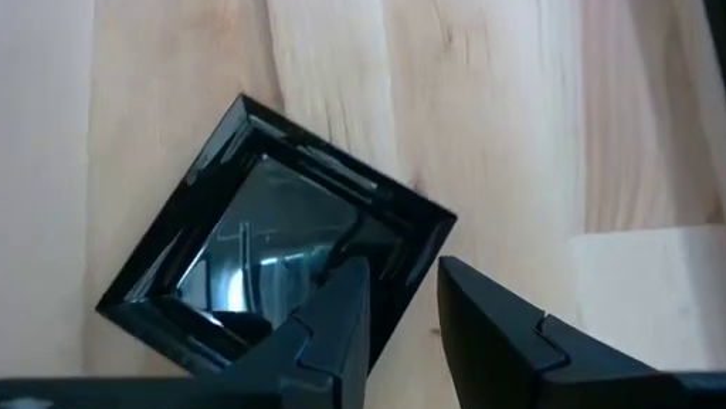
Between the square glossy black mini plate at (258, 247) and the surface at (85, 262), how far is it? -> 4.7 cm
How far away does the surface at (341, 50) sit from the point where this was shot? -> 13.5 cm
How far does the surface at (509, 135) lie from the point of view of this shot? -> 12.9 cm
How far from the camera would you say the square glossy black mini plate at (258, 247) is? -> 12.0 cm
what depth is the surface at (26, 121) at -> 13.1 cm
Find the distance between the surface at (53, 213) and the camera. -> 12.6 cm
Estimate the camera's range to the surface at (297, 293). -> 11.8 cm
